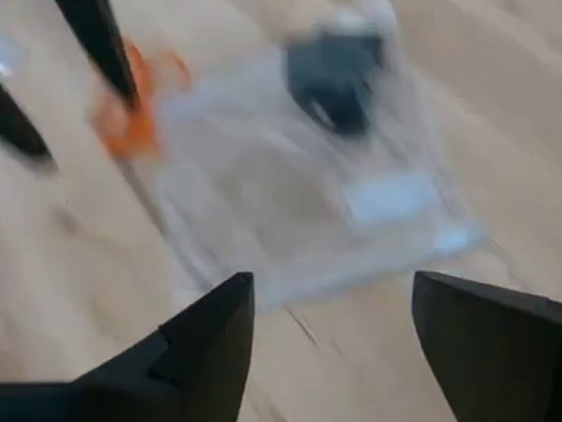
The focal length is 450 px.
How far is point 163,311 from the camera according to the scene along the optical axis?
0.261m

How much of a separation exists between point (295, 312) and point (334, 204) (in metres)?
0.061

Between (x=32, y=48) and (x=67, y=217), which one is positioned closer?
(x=67, y=217)

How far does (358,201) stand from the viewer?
0.788ft

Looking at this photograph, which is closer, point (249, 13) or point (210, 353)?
point (210, 353)

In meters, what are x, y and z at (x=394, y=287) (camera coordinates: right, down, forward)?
(0.056, 0.038, 0.221)

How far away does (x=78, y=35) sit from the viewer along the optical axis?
5.29 inches

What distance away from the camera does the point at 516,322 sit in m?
0.068

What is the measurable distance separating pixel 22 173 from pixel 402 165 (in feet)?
0.895

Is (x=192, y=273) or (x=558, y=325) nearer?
(x=558, y=325)

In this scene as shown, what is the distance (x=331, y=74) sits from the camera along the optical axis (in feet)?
0.830

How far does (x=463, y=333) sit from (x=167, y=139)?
0.250 metres

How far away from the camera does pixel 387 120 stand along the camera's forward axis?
0.815 feet

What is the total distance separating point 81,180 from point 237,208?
12.4 cm

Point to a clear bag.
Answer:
(302, 197)

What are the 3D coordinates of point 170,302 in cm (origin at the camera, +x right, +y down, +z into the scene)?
(-6.4, 5.3, 26.1)

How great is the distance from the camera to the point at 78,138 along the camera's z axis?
1.070 feet

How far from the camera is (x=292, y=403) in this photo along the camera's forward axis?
0.221m
